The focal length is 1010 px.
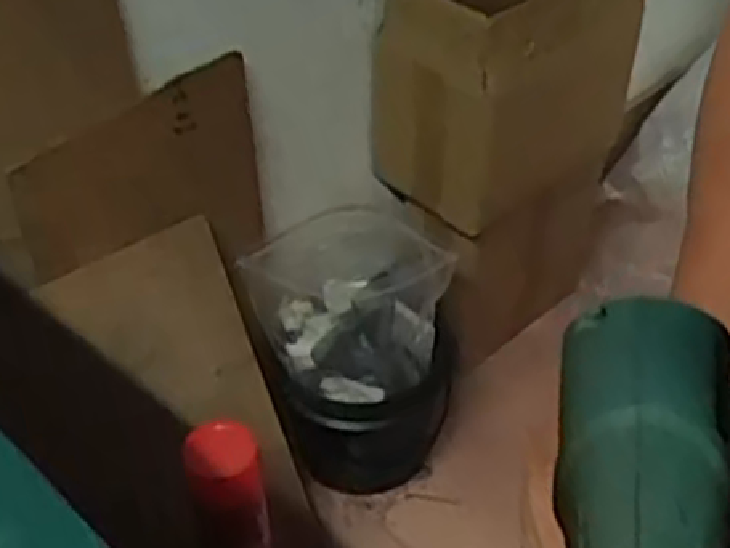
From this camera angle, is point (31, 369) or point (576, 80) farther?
point (576, 80)

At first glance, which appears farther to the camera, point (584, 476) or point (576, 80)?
point (576, 80)

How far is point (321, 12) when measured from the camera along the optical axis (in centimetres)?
87.7

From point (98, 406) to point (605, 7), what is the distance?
25.02 inches

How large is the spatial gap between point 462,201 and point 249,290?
231 millimetres

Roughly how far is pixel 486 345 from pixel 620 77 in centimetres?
36.4

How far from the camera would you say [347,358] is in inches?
41.58

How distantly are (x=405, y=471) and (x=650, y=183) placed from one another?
531 mm

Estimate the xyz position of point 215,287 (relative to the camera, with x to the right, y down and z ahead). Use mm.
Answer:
(-137, 13, 936)

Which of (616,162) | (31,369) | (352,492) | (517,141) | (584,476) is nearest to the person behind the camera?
(584,476)

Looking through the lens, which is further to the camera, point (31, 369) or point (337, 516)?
point (337, 516)

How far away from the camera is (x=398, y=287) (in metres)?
0.981

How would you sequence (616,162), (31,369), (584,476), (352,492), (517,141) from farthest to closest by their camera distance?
1. (616,162)
2. (352,492)
3. (517,141)
4. (31,369)
5. (584,476)

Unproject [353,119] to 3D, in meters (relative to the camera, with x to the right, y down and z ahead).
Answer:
(-0.012, -0.163, 1.072)

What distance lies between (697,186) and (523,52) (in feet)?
1.879

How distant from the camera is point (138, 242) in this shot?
87.8cm

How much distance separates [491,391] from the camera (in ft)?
4.028

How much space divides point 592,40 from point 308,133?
30.4 cm

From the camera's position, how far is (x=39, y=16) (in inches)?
28.50

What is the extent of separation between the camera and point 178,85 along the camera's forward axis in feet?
2.654

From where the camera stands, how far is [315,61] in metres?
0.939

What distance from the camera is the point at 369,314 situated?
40.22 inches

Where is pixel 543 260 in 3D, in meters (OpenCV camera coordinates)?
(0.222, -0.017, 1.258)
